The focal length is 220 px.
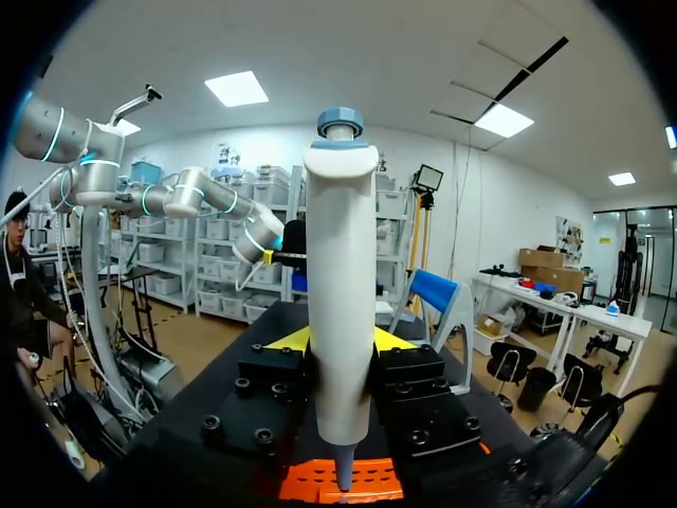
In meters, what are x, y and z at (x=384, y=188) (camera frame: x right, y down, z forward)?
(0.515, -0.727, 2.687)

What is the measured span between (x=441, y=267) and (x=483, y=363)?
1.373 m

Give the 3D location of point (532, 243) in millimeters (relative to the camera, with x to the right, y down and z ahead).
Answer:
(3127, -55, 2698)

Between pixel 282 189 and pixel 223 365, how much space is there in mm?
2169

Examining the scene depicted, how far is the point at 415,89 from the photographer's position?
1726 millimetres

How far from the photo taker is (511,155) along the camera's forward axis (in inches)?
99.50

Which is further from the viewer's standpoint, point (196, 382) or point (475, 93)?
point (475, 93)

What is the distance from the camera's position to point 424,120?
2306 millimetres

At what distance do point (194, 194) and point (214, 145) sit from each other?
2.844m

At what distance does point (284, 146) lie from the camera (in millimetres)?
2701

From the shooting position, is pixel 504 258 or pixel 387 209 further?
pixel 504 258

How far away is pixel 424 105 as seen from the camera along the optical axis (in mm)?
1981

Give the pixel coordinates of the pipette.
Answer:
(342, 308)

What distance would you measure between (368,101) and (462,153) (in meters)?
1.579

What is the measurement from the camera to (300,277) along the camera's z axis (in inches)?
86.34

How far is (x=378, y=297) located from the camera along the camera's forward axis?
7.246ft

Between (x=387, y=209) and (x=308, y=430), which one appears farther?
(x=387, y=209)

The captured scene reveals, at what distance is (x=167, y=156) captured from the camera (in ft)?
8.860
